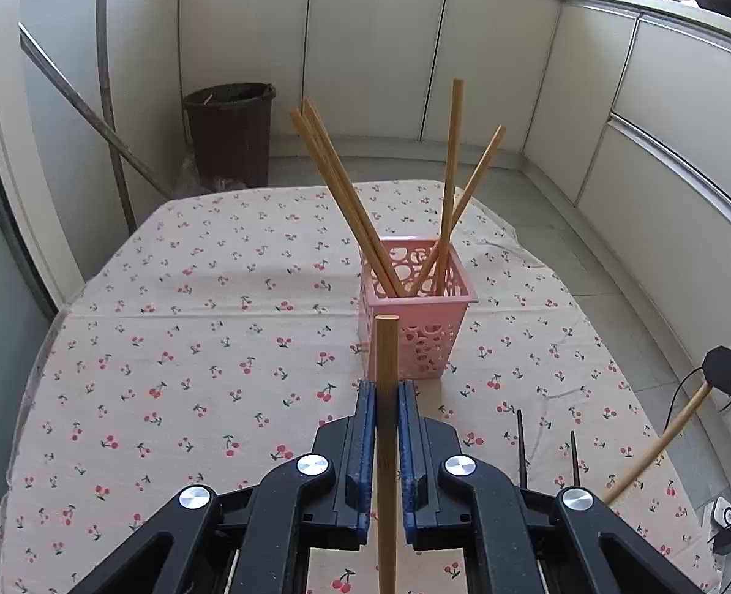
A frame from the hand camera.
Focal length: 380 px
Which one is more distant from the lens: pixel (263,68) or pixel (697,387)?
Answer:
pixel (263,68)
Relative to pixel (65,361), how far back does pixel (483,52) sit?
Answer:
69.8 centimetres
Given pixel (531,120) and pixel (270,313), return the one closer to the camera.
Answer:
pixel (270,313)
